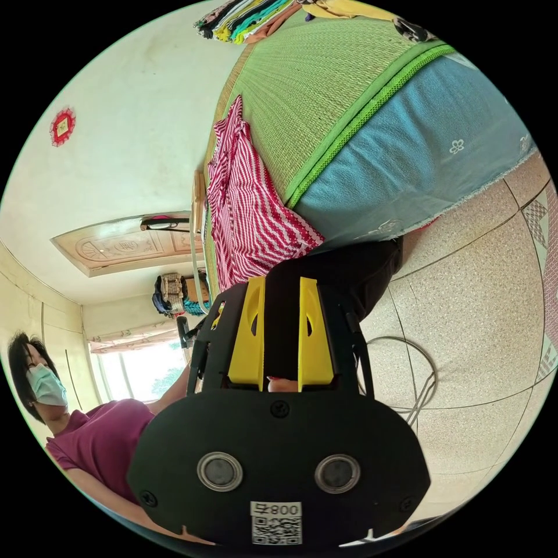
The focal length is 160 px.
- Tell me how far into the scene pixel (x=339, y=254) sits, measured from the camera. Answer in a sentence.
- Pixel (x=339, y=254) lies at roughly 272 millimetres from the camera.
- How much distance lies between pixel (x=345, y=244) and pixel (x=387, y=204), point to point? Answer in a sentence.
- Going straight from pixel (x=345, y=244) to pixel (x=387, y=204) covers 141 millimetres.
- How far from pixel (x=227, y=206) is pixel (x=379, y=181)? Answer in a sentence.
- Pixel (x=379, y=181) and pixel (x=227, y=206) are 472 millimetres apart.
